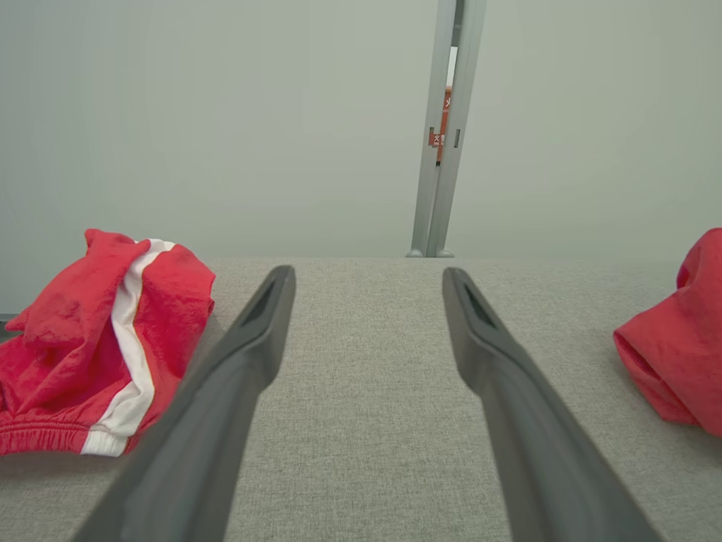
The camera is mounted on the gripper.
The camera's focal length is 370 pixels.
the spot at pixel <393, 290> camera depth:
40.6 centimetres.
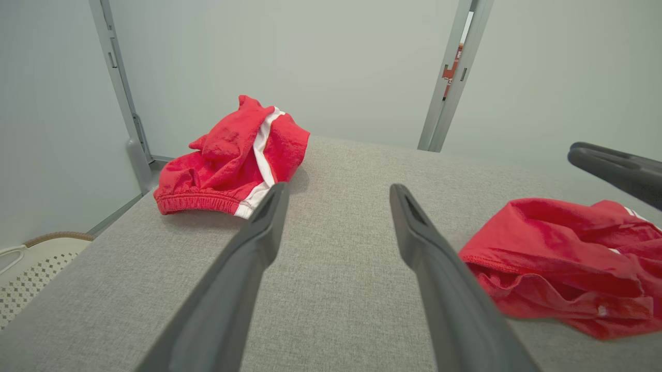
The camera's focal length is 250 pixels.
the spot at pixel <53, 214> camera depth:
50.0 centimetres.
